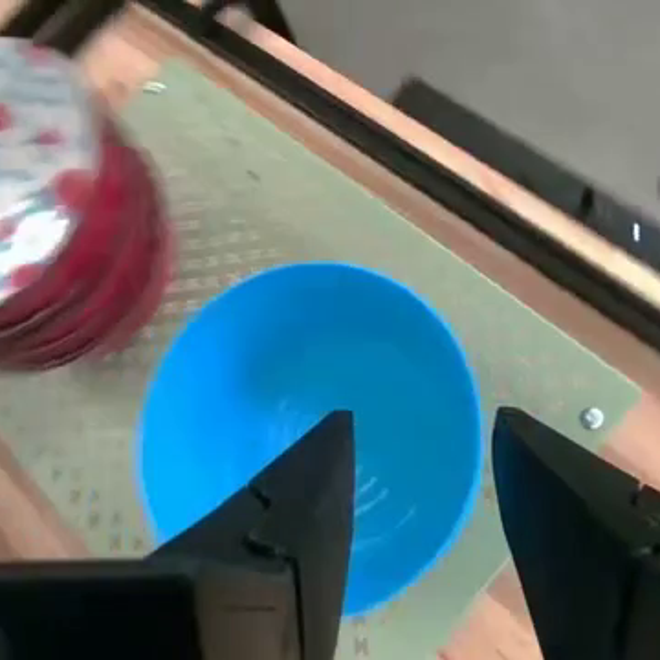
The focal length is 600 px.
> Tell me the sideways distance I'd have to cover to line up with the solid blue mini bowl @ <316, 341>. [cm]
Left 3cm.
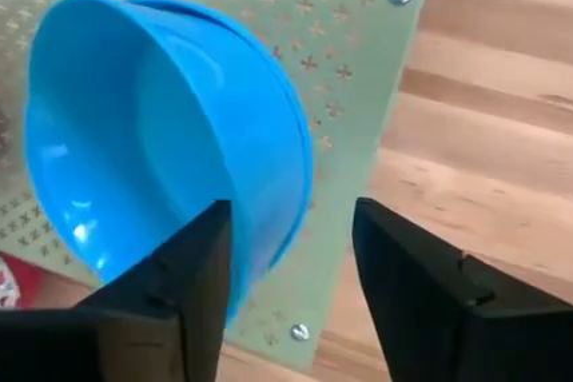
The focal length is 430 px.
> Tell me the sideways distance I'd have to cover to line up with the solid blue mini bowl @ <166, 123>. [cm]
Left 5cm.
